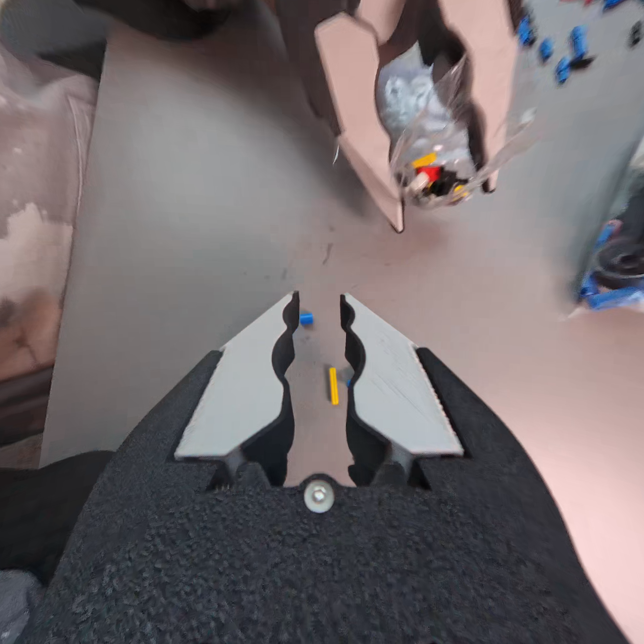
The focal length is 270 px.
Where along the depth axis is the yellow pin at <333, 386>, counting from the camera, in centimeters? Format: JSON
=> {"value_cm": 17.4}
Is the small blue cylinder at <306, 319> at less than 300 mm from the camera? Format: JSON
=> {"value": true}
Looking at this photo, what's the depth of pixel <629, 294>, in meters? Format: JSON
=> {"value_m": 0.154}
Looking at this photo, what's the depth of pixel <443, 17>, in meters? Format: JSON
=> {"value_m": 0.116}
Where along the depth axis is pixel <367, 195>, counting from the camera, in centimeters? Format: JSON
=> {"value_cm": 19.8}
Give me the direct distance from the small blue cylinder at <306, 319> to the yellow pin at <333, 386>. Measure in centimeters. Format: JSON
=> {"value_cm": 4.7}
